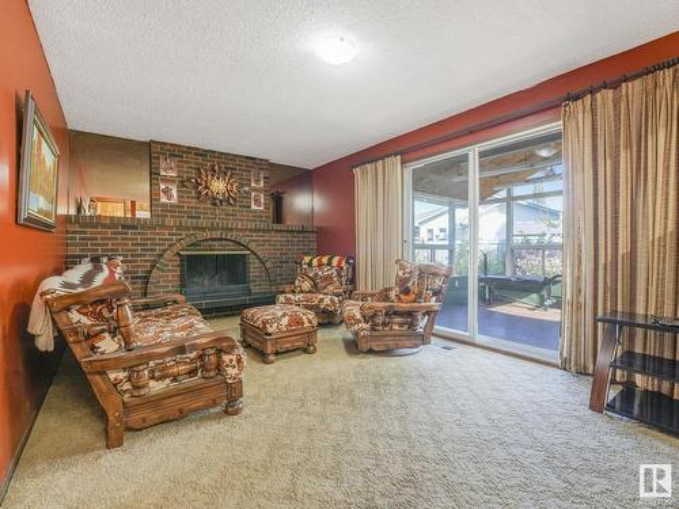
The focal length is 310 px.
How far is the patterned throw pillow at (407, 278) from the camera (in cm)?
326.1
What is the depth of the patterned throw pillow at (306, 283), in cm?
422.7
